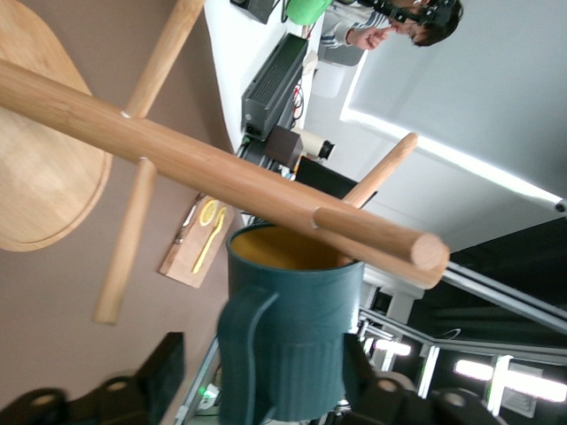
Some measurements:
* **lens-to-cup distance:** 17 cm
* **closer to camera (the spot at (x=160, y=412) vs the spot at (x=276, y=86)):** the spot at (x=160, y=412)
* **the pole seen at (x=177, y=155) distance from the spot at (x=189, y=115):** 37 cm
